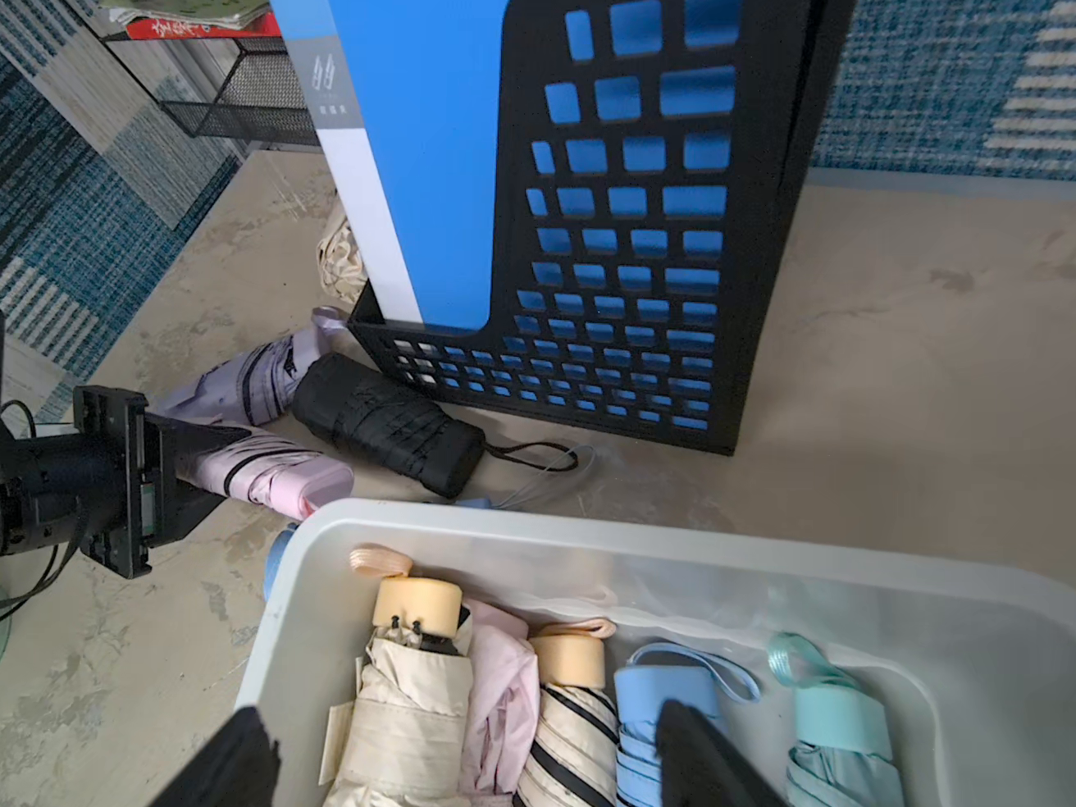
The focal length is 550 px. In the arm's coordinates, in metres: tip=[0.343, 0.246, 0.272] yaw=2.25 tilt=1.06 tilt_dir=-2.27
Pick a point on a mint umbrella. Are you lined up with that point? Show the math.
Mint umbrella: at (841, 750)
Where the gripper would land, going straight down: (601, 781)
Error right in the picture ≈ 0.102 m
Error up in the picture ≈ 0.010 m
Picture right, in the arm's axes = (cos(yaw), sin(yaw)) = (cos(2.25), sin(2.25)) = (-0.628, 0.778)
Picture up, in the arm's axes = (-sin(yaw), cos(yaw)) = (-0.778, -0.628)
Move = error right × picture right + error up × picture up = 0.102 × (-0.628, 0.778) + 0.010 × (-0.778, -0.628) = (-0.072, 0.073) m
New position = tip + move = (0.343, 0.246) + (-0.072, 0.073) = (0.271, 0.319) m
Distance to move = √((-0.072)² + 0.073²) = 0.103 m
Lined up (within 0.02 m)? 0.103 ≥ 0.02, so no
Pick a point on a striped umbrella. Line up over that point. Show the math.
Striped umbrella: at (571, 757)
Where the gripper would land, going straight down: (601, 781)
Error right in the picture ≈ -0.013 m
Error up in the picture ≈ 0.009 m
Picture right, in the arm's axes = (cos(yaw), sin(yaw)) = (cos(2.25), sin(2.25)) = (-0.628, 0.778)
Picture up, in the arm's axes = (-sin(yaw), cos(yaw)) = (-0.778, -0.628)
Move = error right × picture right + error up × picture up = -0.013 × (-0.628, 0.778) + 0.009 × (-0.778, -0.628) = (0.001, -0.016) m
New position = tip + move = (0.343, 0.246) + (0.001, -0.016) = (0.344, 0.230) m
Distance to move = √(0.001² + (-0.016)²) = 0.016 m
Lined up already (within 0.02 m)? 0.016 < 0.02, so yes
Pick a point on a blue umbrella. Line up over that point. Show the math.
Blue umbrella: at (635, 750)
Where the gripper would land, going straight down: (601, 781)
Error right in the picture ≈ 0.017 m
Error up in the picture ≈ 0.012 m
Picture right, in the arm's axes = (cos(yaw), sin(yaw)) = (cos(2.25), sin(2.25)) = (-0.628, 0.778)
Picture up, in the arm's axes = (-sin(yaw), cos(yaw)) = (-0.778, -0.628)
Move = error right × picture right + error up × picture up = 0.017 × (-0.628, 0.778) + 0.012 × (-0.778, -0.628) = (-0.020, 0.006) m
New position = tip + move = (0.343, 0.246) + (-0.020, 0.006) = (0.323, 0.252) m
Distance to move = √((-0.020)² + 0.006²) = 0.021 m
Lined up already (within 0.02 m)? 0.021 ≥ 0.02, so no
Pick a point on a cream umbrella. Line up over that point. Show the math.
Cream umbrella: at (408, 740)
Where the gripper would land, going straight down: (601, 781)
Error right in the picture ≈ -0.074 m
Error up in the picture ≈ 0.012 m
Picture right, in the arm's axes = (cos(yaw), sin(yaw)) = (cos(2.25), sin(2.25)) = (-0.628, 0.778)
Picture up, in the arm's axes = (-sin(yaw), cos(yaw)) = (-0.778, -0.628)
Move = error right × picture right + error up × picture up = -0.074 × (-0.628, 0.778) + 0.012 × (-0.778, -0.628) = (0.037, -0.065) m
New position = tip + move = (0.343, 0.246) + (0.037, -0.065) = (0.380, 0.181) m
Distance to move = √(0.037² + (-0.065)²) = 0.075 m
Lined up already (within 0.02 m)? 0.075 ≥ 0.02, so no
